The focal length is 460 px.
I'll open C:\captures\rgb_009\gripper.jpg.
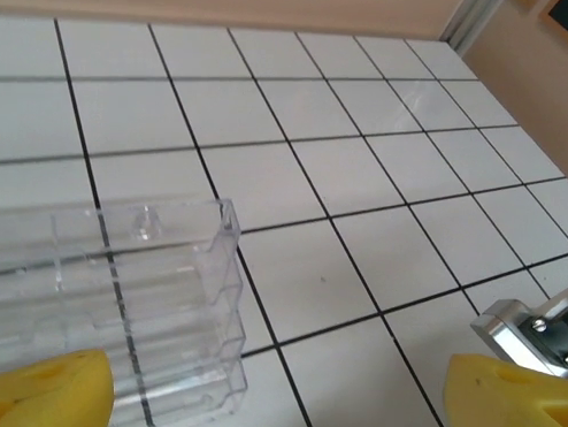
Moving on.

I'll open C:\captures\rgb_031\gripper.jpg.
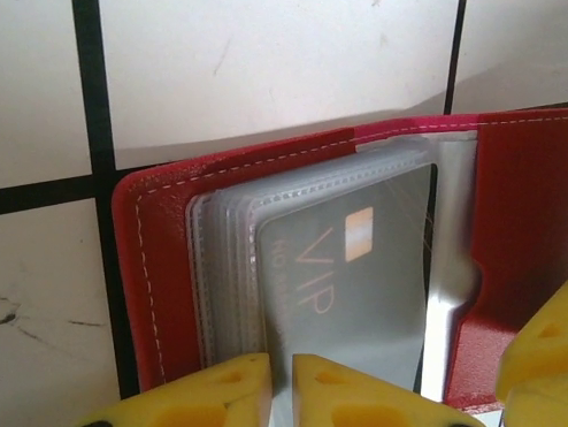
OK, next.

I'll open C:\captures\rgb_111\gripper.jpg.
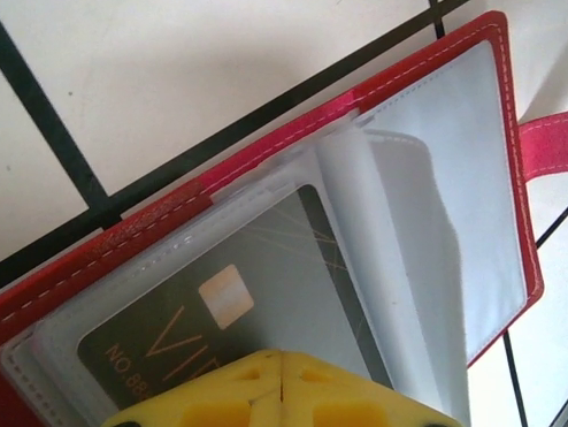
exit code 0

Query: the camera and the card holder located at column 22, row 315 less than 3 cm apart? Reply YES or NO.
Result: NO
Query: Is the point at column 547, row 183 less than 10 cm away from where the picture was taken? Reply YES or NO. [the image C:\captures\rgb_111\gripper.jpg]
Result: NO
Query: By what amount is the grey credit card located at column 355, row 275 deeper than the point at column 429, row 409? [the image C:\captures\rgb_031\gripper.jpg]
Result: 3.3 cm
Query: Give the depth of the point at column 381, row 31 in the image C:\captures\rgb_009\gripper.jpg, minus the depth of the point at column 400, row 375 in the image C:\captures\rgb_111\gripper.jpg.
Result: 60.6 cm
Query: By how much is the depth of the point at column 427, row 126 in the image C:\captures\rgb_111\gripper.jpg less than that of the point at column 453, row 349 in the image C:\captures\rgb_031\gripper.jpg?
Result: 2.2 cm
